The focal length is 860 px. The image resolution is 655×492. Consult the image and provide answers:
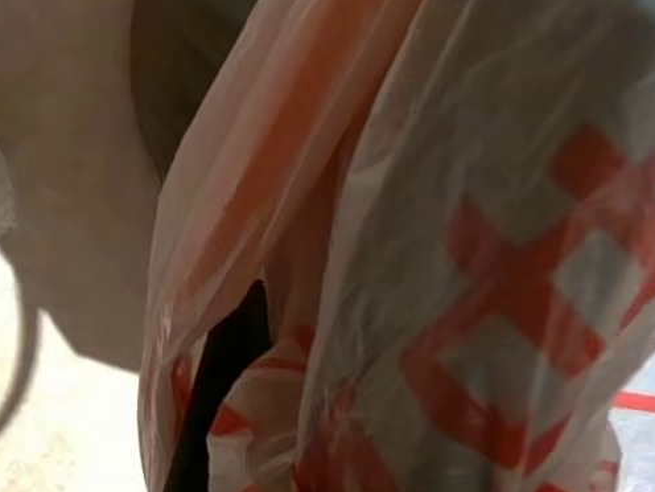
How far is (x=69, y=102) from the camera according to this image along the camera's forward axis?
327 millimetres

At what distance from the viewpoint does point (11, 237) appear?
1.093 ft

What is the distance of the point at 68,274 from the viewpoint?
34.5cm

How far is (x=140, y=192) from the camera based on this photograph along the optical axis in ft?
1.142

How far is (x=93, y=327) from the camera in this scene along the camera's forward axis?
35.4 centimetres

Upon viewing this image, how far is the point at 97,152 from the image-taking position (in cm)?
33.7

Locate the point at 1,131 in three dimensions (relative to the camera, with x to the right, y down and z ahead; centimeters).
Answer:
(-12.3, -4.3, 32.0)

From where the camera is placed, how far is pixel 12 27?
31.2 cm

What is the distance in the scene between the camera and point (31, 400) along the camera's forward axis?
1.155 ft

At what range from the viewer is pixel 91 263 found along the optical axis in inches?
13.66
